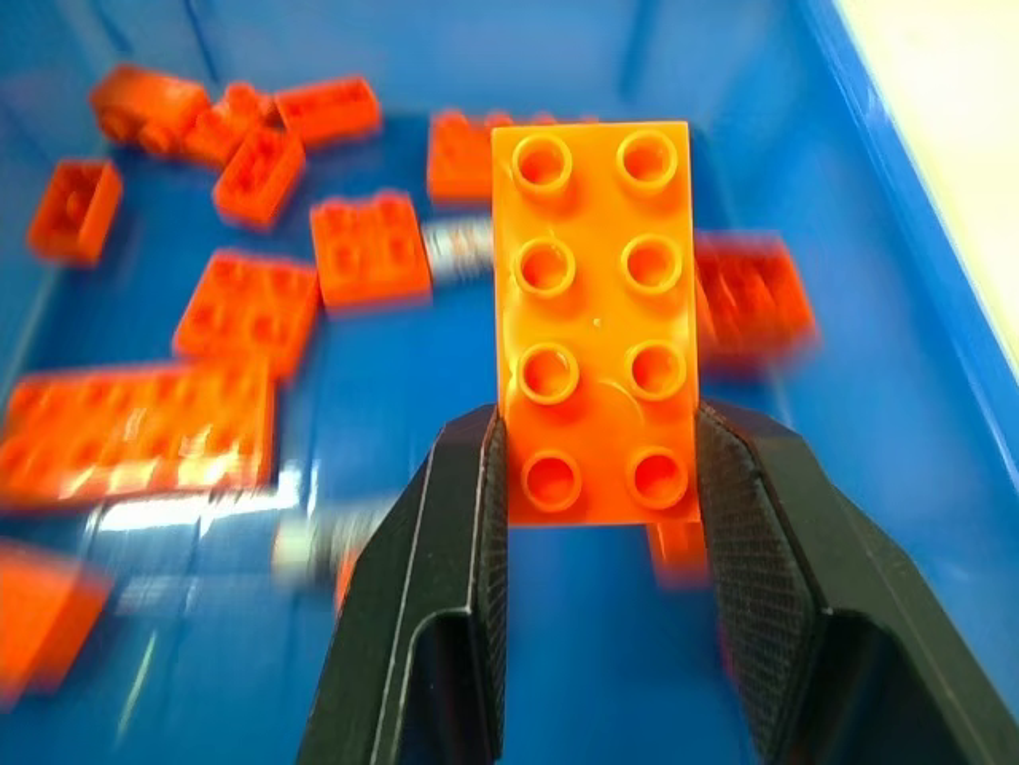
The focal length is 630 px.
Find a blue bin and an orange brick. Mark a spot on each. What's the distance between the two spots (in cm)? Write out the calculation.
Blue bin: pixel (196, 670), depth ≈ 13.9 cm
Orange brick: pixel (593, 223), depth ≈ 9.6 cm
Gap across the image ≈ 12.1 cm
Depth gap = 13.9 − 9.6 = 4.3 cm
Straight-line distance = √(gap across the image² + depth gap²) = √(12.1² + 4.3²) = 12.8 cm
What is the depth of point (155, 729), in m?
0.132
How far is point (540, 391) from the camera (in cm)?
9.4
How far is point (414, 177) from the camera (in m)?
0.216
